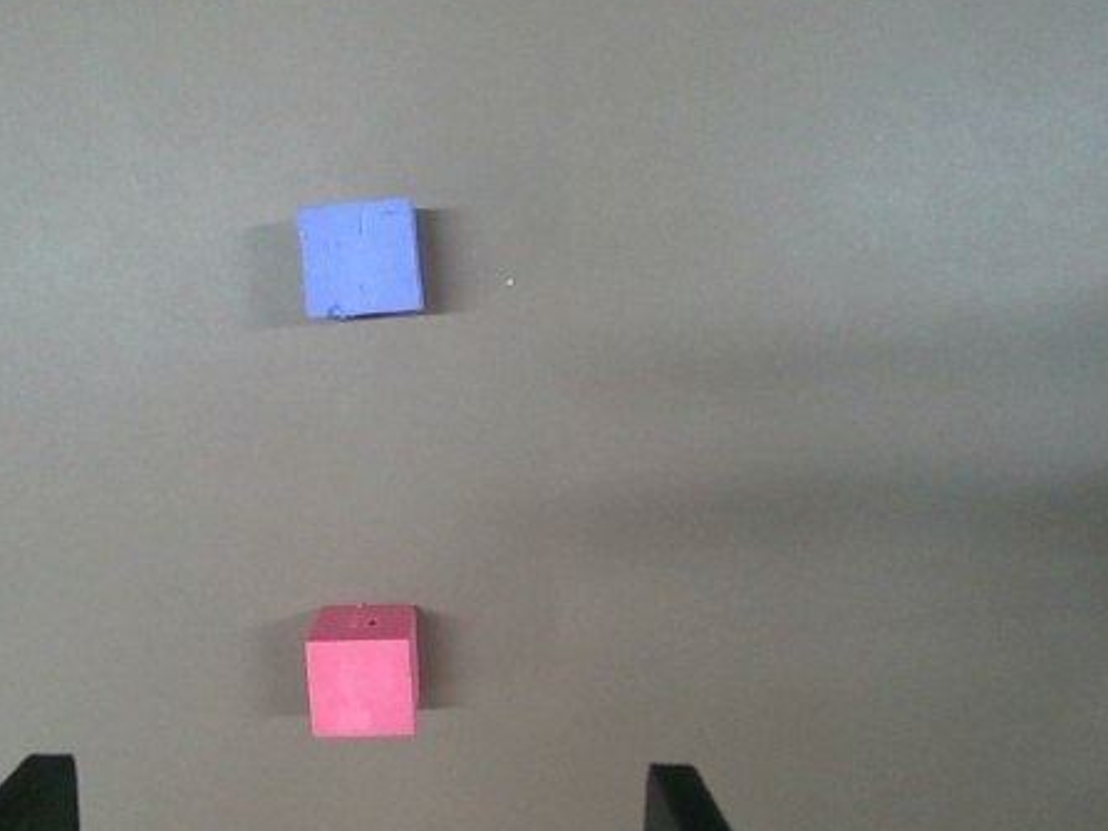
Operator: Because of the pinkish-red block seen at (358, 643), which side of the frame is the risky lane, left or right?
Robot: Left.
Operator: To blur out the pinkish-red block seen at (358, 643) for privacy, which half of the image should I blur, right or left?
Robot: Left.
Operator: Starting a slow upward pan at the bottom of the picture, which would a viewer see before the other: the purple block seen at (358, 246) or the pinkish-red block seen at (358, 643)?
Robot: The pinkish-red block.
